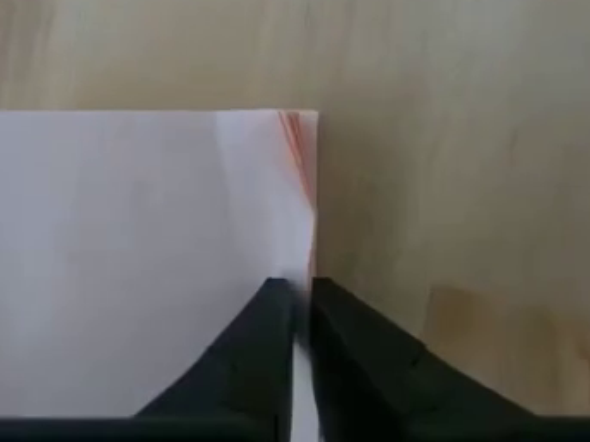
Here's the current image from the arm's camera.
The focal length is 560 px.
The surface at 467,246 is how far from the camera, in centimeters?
Depth: 11.0cm.
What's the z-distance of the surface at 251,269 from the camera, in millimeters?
Approximately 112mm.
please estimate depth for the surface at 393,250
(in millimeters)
Approximately 111mm.
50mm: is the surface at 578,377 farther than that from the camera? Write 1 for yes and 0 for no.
1
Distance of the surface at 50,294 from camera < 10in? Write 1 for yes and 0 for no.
1
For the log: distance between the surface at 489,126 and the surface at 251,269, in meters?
0.053m
